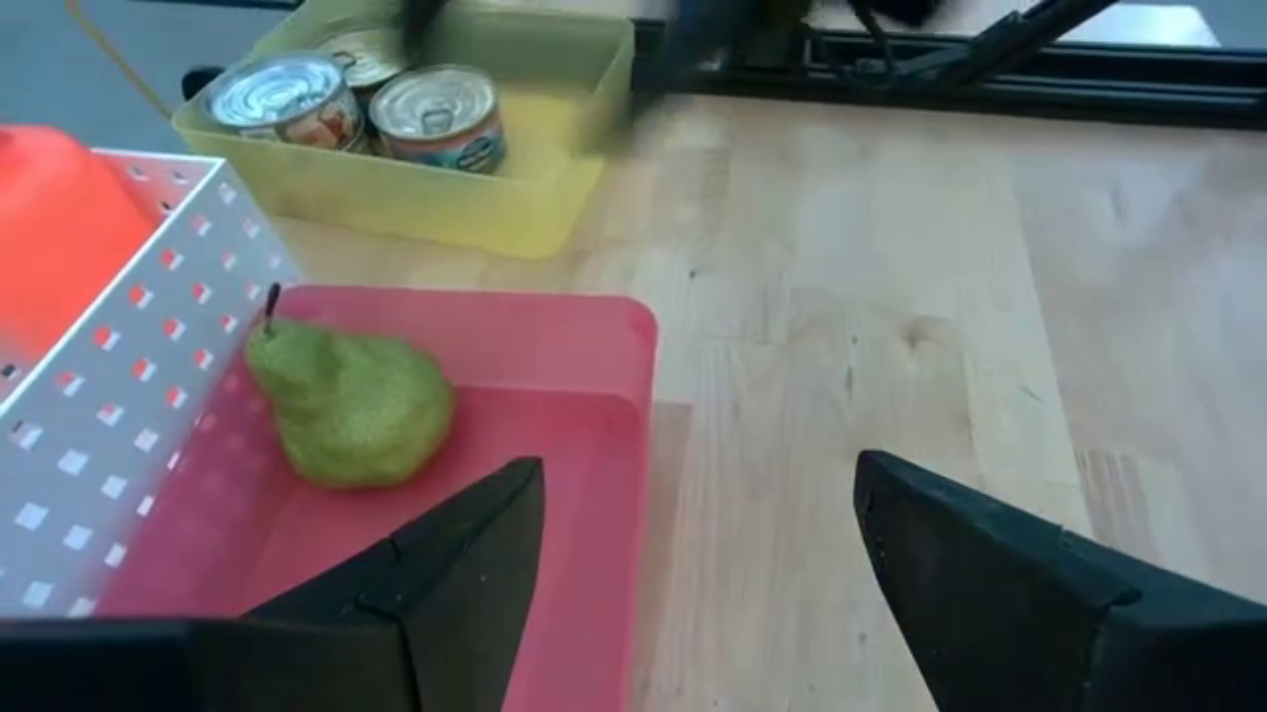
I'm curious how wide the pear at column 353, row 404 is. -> approximately 8.7 cm
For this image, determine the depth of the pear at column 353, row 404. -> approximately 26.8 cm
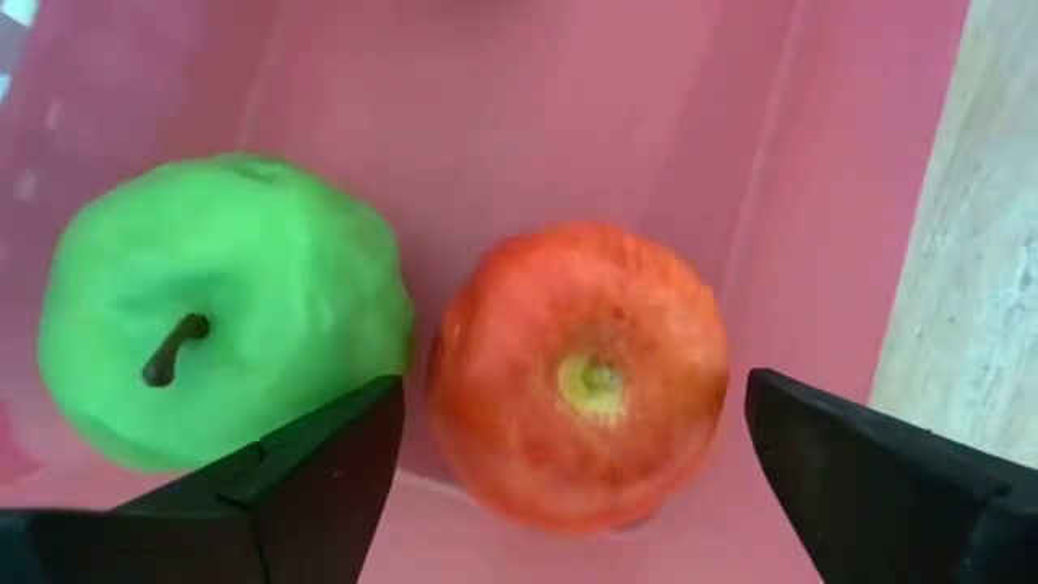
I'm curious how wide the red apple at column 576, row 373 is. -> approximately 6.0 cm
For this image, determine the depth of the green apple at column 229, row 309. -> approximately 9.6 cm
